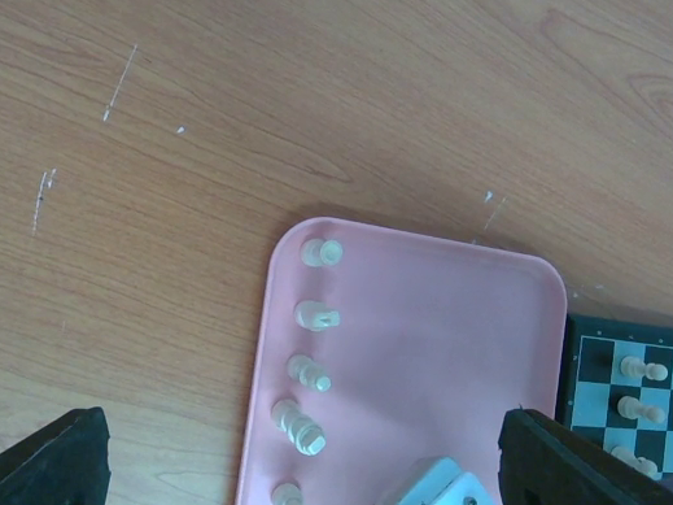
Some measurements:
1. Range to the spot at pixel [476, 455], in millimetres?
354
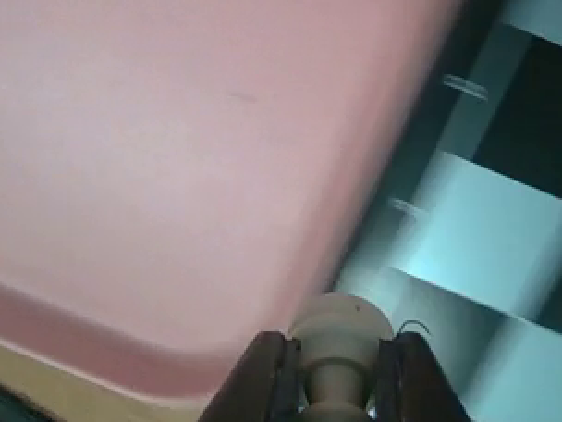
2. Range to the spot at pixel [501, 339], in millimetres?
178
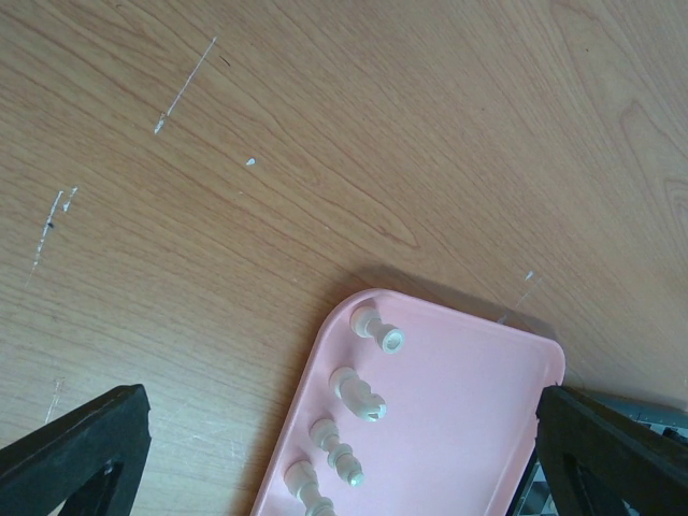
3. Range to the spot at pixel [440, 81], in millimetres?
225
